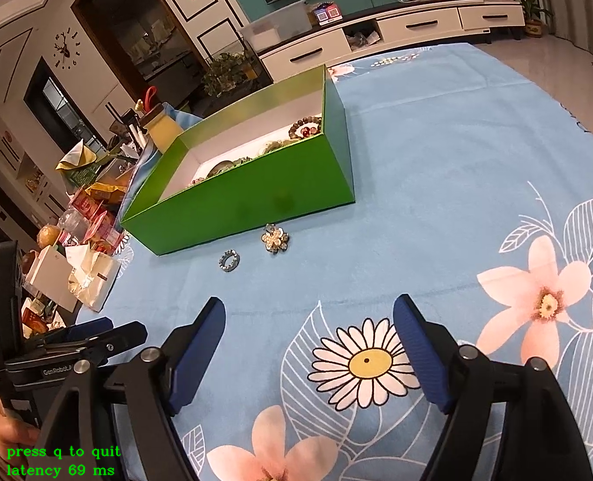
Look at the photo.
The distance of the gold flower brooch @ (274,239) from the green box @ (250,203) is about 4 cm.
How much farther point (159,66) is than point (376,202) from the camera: 269 cm.
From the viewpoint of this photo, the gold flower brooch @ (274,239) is 23 cm away.
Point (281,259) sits 23 cm from the camera.
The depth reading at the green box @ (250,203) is 24 cm.
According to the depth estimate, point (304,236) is 23 cm from the camera.
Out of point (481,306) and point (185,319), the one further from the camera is point (185,319).
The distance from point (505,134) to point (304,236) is 23 cm.
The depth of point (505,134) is 19 cm.
